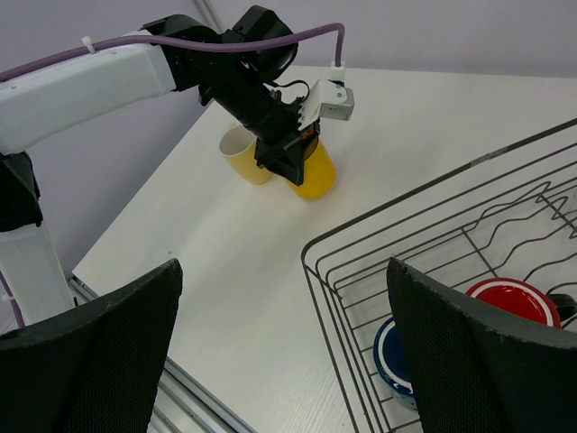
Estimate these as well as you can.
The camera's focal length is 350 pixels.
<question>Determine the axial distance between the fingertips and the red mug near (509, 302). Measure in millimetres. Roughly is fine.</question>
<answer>70 millimeters.</answer>
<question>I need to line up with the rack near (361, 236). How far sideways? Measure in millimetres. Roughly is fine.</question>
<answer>Right by 120 millimeters.</answer>
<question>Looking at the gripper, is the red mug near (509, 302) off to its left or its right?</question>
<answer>Right.</answer>
